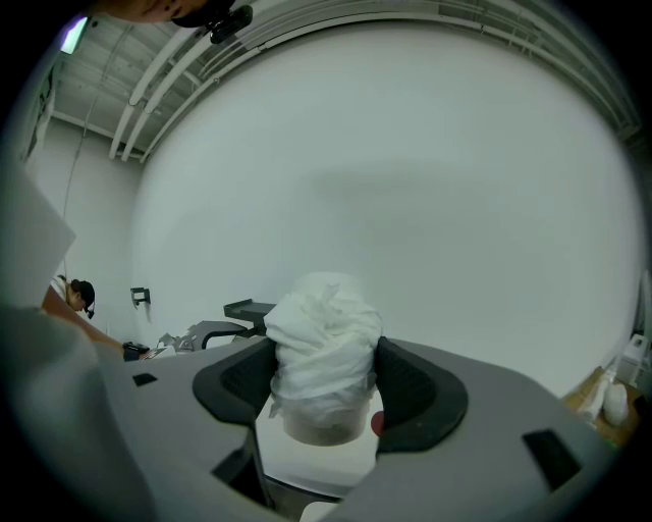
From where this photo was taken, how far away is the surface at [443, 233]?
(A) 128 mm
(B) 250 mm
B
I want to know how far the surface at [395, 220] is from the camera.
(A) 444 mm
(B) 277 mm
B
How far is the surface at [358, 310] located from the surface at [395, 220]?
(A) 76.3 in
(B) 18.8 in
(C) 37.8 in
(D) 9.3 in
D
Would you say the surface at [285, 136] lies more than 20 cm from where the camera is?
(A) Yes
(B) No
A
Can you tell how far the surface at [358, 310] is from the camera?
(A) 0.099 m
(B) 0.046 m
A
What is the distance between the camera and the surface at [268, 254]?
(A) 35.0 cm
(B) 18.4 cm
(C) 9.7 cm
A
